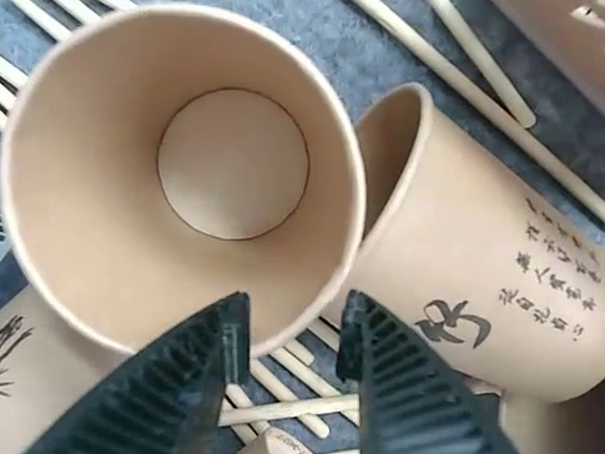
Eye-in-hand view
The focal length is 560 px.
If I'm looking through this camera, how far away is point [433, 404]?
It's 9.4 cm away.

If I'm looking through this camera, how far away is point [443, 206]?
Roughly 13.5 cm.

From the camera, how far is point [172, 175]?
It's about 19.8 cm away.

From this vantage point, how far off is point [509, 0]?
The depth is 18.8 cm.

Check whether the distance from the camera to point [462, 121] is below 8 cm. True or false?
false

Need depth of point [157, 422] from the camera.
Estimated at 8.9 cm.

